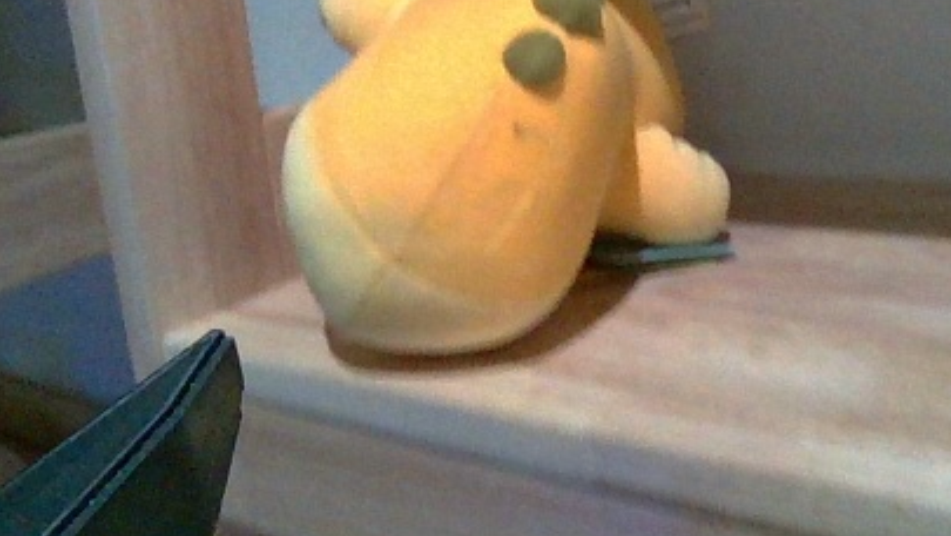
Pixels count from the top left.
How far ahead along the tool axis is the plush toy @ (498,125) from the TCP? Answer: 16.0 centimetres.
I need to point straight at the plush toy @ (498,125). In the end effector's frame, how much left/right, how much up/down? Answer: Left by 2.6 centimetres / down by 5.5 centimetres.
